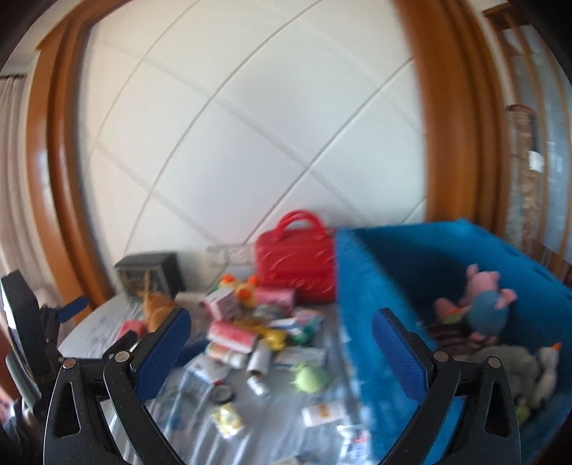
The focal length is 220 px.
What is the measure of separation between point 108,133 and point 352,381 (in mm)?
1217

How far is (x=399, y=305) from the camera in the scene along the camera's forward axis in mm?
227

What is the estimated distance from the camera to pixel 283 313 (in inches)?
24.78

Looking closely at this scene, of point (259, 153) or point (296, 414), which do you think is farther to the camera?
point (259, 153)

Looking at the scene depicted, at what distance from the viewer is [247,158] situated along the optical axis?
2.317 ft

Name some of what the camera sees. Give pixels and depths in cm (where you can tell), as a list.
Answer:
- grey plush (515,368)
- green ball (310,378): 41.1 cm
- blue bin (375,272): 30.2 cm

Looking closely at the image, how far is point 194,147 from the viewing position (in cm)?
68.7

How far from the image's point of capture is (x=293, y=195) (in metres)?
0.754

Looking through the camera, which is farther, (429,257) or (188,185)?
(188,185)

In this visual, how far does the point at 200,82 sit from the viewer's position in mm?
593

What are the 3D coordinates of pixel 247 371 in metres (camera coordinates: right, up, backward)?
(-0.085, -0.321, -0.486)

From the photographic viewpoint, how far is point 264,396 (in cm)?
41.7

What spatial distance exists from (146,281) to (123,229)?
0.283m

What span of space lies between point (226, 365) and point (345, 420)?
319mm

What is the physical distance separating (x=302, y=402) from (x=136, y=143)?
1.004m

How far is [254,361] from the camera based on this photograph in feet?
1.573

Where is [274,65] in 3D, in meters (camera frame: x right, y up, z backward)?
(-0.026, 0.613, -0.576)

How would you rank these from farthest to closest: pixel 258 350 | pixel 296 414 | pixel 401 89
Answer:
pixel 401 89 > pixel 258 350 > pixel 296 414
